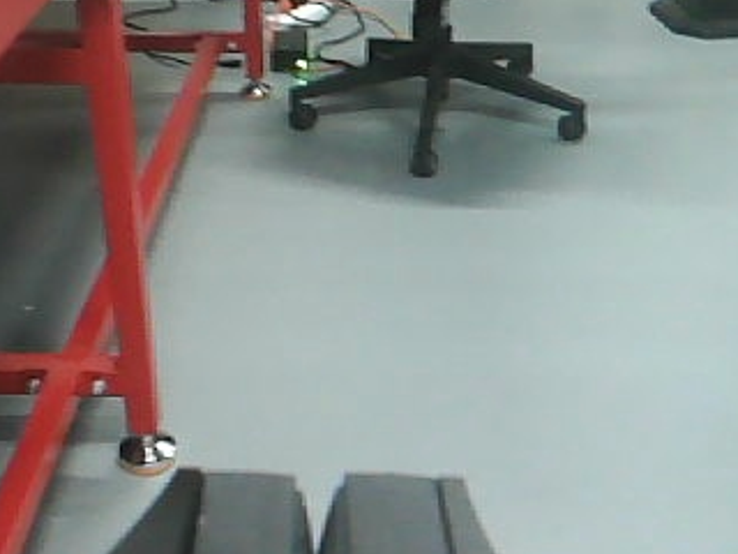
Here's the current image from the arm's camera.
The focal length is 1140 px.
Input: Would you say the surface at [577, 271] is behind the surface at [370, 372], depth-wise, from the camera's view? True or false?
Output: true
Input: What distance separates the surface at [58, 425] from the camera?
Output: 1.32 metres
Input: How far back from the lens is the surface at [487, 266]?
Output: 1.95 metres
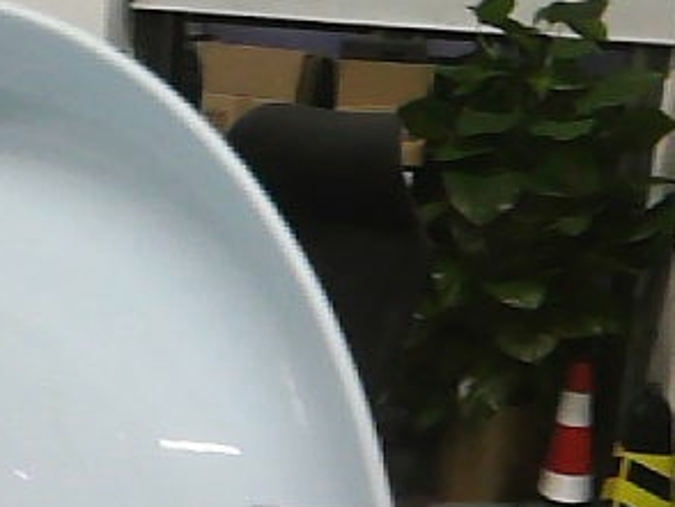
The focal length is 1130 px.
Input: Would you say the surface at [485, 182] is behind the surface at [352, 420], depth-wise, from the camera's view? True or false?
Output: true
Input: What distance separates the leafy plant at [540, 221] from the camera?
Output: 2.68 metres
Input: How far back from the lens is the surface at [522, 53]?
Output: 2.88 metres
